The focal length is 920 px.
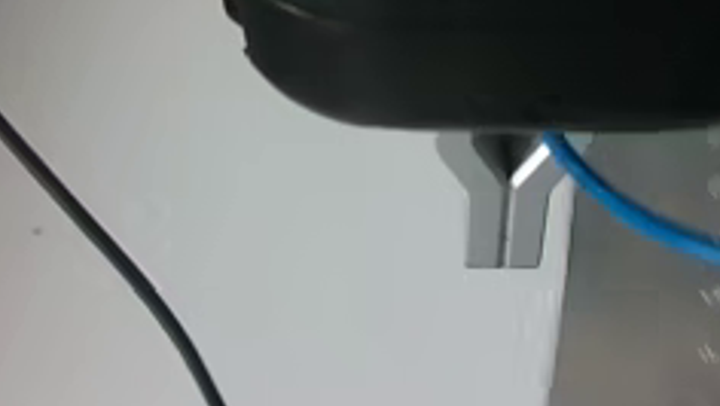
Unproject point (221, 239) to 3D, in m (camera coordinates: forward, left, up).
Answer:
(0.367, 0.054, -0.014)

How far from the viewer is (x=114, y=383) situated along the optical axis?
0.36 metres

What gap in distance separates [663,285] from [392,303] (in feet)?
0.31

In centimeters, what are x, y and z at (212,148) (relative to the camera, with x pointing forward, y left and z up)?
(39.2, 6.1, 2.3)

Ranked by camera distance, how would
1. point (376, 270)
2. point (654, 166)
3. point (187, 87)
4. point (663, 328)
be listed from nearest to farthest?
point (663, 328) < point (654, 166) < point (376, 270) < point (187, 87)

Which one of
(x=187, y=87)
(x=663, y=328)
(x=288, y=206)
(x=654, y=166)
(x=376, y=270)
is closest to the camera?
(x=663, y=328)

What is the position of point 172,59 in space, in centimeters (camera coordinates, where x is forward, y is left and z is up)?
(42.9, 8.5, 6.5)

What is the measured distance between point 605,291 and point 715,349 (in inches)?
1.54

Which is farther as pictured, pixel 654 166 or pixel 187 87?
pixel 187 87

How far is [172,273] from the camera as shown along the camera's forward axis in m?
0.37

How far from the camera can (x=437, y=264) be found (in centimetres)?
32.7

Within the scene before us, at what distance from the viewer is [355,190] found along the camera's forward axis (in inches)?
14.00

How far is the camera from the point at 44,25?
47.3cm

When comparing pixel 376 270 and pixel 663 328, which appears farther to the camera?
pixel 376 270

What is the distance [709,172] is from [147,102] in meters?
0.24

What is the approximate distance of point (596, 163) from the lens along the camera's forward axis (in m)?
0.32

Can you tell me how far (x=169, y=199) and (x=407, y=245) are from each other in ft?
0.36

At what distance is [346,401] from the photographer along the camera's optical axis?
315 millimetres

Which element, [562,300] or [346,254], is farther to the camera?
[346,254]

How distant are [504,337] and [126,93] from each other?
21.8 centimetres

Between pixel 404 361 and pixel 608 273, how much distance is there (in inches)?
2.95

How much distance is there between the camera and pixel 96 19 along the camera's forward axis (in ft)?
1.52

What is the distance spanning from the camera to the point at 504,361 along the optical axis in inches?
11.84
